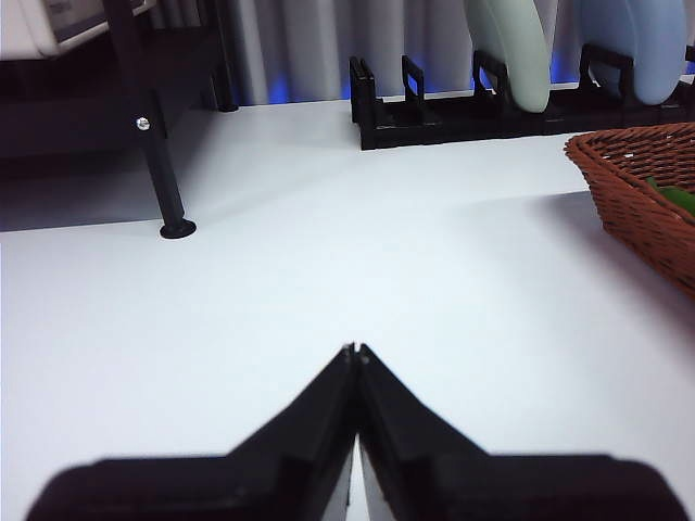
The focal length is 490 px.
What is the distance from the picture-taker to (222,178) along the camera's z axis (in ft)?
1.67

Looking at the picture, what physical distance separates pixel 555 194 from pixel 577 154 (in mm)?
91

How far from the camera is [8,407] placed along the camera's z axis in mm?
259

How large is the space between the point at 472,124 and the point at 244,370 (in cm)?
41.6

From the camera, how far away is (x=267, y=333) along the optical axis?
30.1cm

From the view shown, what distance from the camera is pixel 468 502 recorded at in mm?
52

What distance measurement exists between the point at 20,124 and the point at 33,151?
19 mm

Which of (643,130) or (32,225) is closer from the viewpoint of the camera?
(643,130)

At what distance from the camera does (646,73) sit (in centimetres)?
54.4

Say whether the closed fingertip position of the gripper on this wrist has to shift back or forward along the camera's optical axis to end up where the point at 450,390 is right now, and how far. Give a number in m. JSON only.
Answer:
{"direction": "forward", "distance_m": 0.127}

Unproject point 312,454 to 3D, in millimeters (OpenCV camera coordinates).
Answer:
(-7, 30, 78)

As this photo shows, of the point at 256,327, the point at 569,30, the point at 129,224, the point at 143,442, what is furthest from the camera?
the point at 569,30

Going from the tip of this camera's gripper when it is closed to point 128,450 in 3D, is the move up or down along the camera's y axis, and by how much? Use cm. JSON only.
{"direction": "down", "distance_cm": 6.3}

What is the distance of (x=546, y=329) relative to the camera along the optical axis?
0.30m

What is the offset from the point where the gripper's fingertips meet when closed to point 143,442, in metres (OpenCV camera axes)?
(-0.102, 0.060, 0.106)

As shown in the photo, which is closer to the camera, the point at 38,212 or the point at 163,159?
the point at 163,159

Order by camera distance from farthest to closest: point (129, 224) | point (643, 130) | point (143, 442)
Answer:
point (129, 224) → point (643, 130) → point (143, 442)

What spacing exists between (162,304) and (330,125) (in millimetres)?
392

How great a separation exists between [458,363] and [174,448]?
15.3cm

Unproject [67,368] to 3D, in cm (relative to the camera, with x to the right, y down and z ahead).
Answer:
(-16.4, 6.1, 28.2)

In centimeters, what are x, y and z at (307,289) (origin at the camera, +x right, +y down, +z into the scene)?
(-3.3, 1.9, 33.8)

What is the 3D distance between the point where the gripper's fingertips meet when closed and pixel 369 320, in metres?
0.18

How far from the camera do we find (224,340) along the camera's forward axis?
0.30m

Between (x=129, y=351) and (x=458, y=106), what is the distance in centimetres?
48.8

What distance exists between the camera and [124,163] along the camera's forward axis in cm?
55.4

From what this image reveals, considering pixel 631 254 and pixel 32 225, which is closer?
pixel 631 254

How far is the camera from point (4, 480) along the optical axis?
0.733 ft
